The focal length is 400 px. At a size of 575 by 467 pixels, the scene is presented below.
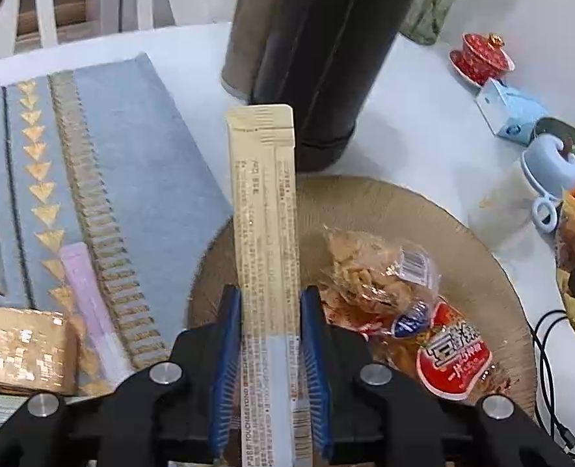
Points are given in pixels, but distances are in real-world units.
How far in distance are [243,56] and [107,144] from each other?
6.92 inches

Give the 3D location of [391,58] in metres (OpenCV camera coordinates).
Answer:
(0.177, -0.288, 0.609)

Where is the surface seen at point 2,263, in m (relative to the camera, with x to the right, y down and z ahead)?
(-0.230, 0.029, 0.266)

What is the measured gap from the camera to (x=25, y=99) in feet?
1.174

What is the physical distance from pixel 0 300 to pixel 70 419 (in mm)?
257

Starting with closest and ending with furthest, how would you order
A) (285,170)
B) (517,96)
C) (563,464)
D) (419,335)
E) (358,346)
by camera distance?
1. (563,464)
2. (358,346)
3. (285,170)
4. (419,335)
5. (517,96)

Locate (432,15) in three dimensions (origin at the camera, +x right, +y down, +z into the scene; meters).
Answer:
(0.283, -0.406, 0.646)

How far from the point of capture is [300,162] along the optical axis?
0.379m

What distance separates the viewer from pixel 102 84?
39.8 cm

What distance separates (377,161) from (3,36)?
0.573 metres

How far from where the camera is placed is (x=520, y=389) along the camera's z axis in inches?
10.24

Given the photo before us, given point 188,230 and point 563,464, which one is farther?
point 188,230

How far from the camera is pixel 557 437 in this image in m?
0.304

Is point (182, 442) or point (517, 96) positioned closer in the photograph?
point (182, 442)

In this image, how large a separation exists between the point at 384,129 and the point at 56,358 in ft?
1.443

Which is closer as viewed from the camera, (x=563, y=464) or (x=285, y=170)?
(x=563, y=464)

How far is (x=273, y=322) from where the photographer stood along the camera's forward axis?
0.124 meters

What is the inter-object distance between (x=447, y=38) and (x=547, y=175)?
0.515 m

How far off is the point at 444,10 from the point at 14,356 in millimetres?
815

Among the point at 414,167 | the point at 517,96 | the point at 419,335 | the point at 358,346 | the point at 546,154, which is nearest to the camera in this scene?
the point at 358,346

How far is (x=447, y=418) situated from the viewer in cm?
7.1

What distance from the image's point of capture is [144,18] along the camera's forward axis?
1.753ft

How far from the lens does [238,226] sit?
0.132 metres
